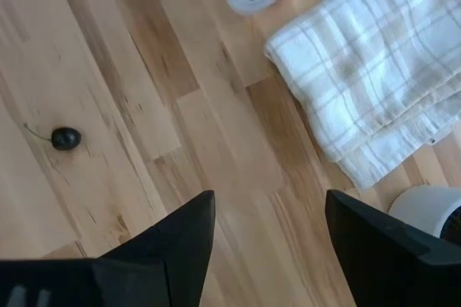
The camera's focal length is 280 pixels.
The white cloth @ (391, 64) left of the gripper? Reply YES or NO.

NO.

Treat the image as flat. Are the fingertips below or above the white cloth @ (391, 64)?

The fingertips appear below the white cloth @ (391, 64) in the image.

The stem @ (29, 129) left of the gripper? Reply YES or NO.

YES.

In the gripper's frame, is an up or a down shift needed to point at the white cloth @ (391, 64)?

Go up.

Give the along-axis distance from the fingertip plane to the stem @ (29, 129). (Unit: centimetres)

The stem @ (29, 129): 17.5 cm.

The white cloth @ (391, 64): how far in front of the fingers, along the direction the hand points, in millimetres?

The white cloth @ (391, 64): 220 mm.

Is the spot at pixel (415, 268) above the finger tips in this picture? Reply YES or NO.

NO.

